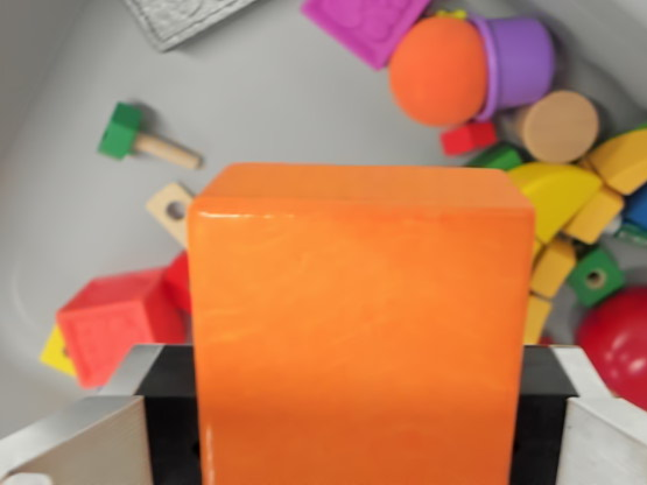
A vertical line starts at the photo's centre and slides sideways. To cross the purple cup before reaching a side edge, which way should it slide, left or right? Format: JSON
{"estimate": "right"}
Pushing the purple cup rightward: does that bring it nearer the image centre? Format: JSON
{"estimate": "no"}
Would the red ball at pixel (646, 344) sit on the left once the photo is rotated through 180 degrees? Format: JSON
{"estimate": "yes"}
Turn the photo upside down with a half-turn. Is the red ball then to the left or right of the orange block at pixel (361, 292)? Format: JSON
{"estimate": "left"}
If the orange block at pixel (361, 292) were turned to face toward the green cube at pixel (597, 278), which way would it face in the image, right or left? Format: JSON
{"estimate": "right"}
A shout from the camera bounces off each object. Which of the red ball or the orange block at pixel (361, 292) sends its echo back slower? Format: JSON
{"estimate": "the red ball"}
